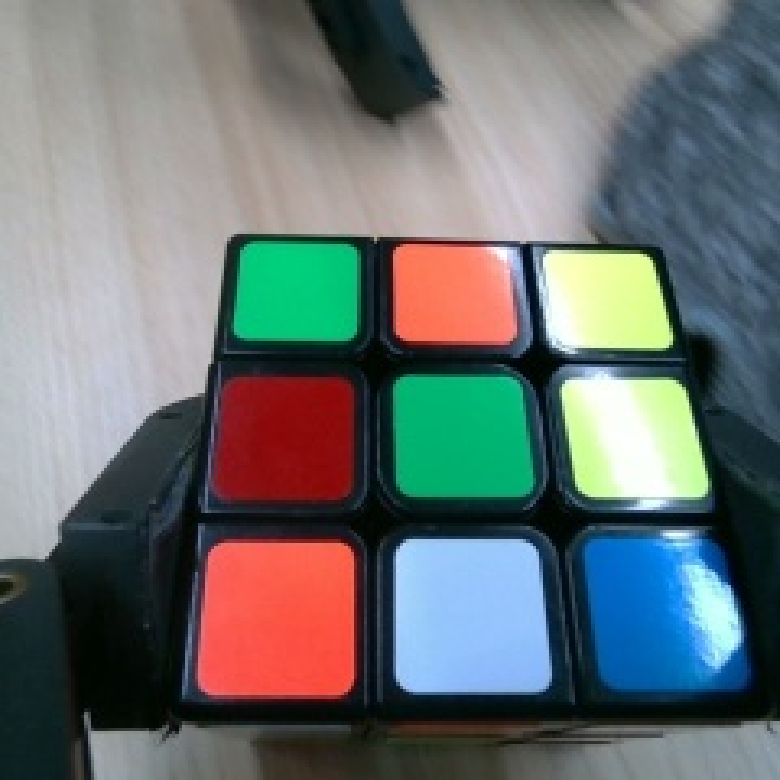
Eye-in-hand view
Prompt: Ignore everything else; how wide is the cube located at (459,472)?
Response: 1.8 cm

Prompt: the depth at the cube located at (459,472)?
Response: 8.1 cm

